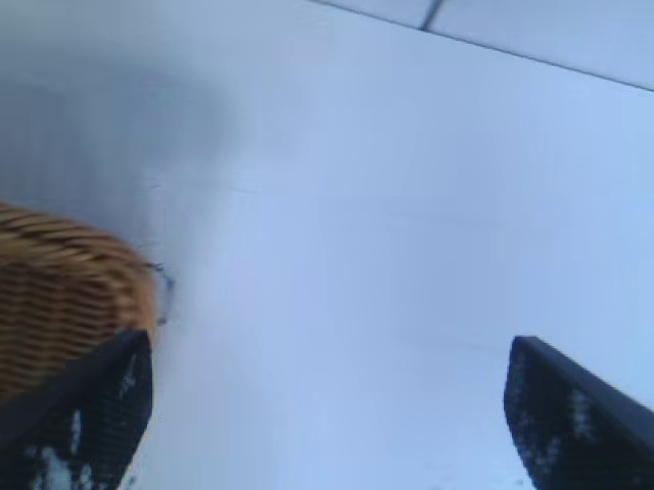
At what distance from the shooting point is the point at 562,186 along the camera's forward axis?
0.992ft

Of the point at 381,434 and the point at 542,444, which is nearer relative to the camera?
the point at 542,444

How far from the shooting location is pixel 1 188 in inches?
11.59

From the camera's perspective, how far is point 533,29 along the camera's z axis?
0.28 m

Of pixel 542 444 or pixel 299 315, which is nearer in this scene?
pixel 542 444

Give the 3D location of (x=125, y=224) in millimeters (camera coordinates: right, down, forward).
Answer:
(-115, -5, 295)

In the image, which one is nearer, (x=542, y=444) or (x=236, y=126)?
(x=542, y=444)

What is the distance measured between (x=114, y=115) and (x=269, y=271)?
0.12 m

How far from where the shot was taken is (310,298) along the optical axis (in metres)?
0.30

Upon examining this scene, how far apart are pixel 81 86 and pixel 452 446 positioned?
0.952 ft

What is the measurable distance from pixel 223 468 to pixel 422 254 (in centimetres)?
16.2

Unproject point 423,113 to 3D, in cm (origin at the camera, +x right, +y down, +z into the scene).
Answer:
(5.4, -6.9, 30.3)

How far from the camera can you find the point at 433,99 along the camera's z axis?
0.30 m

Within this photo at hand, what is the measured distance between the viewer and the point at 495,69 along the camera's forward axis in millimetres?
305

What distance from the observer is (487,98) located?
30.4cm

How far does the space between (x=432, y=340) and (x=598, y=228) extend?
11.4cm

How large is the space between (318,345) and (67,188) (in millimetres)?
166

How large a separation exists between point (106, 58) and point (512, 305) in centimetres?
26.9

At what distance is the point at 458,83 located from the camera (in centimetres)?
30.4

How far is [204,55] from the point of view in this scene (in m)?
0.30

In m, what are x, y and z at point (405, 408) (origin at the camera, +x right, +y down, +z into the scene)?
(0.042, 0.098, 0.294)
